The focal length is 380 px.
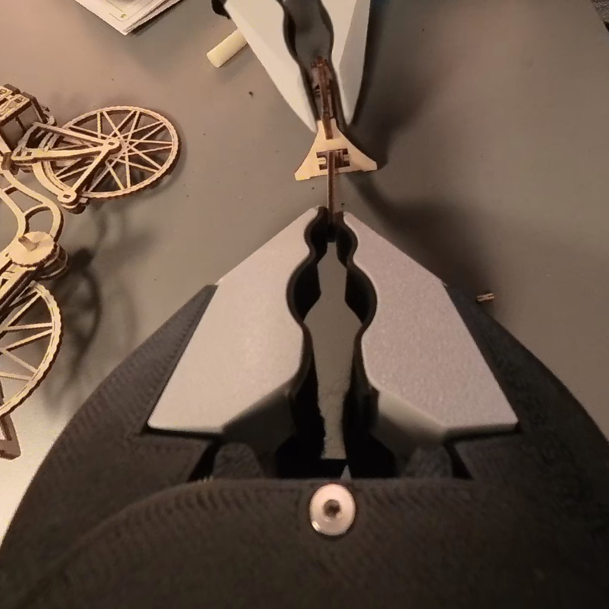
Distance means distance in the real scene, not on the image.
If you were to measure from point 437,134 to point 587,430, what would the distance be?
152 mm

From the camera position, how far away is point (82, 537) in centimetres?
5.9

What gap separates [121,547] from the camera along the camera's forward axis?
0.053 metres

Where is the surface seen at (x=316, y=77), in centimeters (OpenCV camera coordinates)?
(0.6, -10.2, 15.5)

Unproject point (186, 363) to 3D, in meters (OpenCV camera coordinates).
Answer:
(-0.023, 0.011, 0.080)

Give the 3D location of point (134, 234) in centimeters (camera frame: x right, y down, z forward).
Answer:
(-8.4, -3.7, 19.5)

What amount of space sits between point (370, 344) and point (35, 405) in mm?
166

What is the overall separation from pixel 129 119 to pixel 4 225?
0.288 ft

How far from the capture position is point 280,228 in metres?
0.177

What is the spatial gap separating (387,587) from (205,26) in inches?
11.56

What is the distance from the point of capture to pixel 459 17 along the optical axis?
0.187 meters

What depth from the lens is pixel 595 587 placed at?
0.046 meters

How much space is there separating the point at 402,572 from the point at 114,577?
0.111 feet

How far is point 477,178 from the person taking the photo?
160 mm

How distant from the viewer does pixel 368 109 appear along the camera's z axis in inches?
7.25

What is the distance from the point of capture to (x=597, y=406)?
0.128m

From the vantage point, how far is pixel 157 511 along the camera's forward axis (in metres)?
0.056
